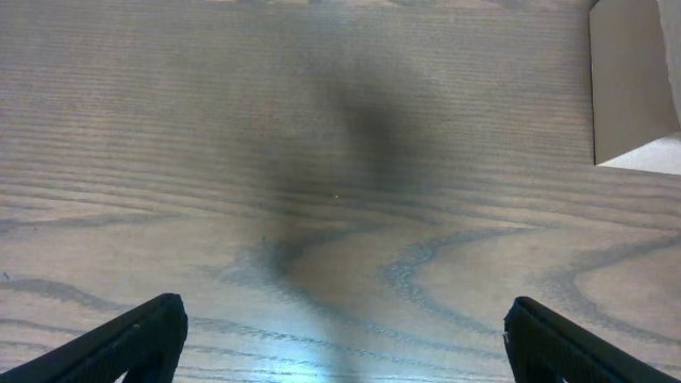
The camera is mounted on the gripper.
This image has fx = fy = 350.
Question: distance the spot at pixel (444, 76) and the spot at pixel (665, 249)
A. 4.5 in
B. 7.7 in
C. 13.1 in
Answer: B

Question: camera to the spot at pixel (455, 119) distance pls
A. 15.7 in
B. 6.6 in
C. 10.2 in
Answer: C

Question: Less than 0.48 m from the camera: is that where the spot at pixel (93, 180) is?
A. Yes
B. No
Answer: A

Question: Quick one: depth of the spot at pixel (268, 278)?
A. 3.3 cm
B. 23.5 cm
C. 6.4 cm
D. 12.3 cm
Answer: B

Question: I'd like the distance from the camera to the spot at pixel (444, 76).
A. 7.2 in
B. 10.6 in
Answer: B

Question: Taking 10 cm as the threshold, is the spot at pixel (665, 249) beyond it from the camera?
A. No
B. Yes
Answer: B

